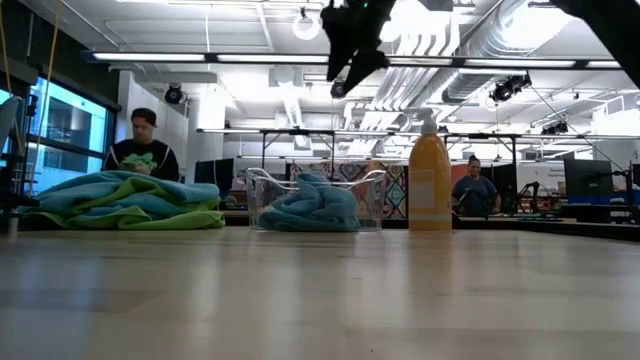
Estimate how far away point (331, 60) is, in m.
0.549
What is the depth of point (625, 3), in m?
0.406
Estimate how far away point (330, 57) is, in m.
0.549
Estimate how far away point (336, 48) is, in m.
0.545
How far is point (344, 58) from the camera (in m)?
0.532
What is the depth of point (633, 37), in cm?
39.9
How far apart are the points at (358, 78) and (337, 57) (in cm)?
7.3
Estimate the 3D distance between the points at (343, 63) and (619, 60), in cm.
37.3
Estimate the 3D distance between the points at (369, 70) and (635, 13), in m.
0.355
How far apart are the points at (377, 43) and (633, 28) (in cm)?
33.4
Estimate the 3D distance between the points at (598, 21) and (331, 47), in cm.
36.5
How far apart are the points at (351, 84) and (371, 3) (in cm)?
13.5
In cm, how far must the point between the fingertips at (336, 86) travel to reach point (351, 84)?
3.4
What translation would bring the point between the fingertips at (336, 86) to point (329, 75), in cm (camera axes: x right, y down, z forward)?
-1.3, -1.0, -3.0
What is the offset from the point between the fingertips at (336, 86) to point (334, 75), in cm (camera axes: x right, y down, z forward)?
-0.5, -0.8, -3.6
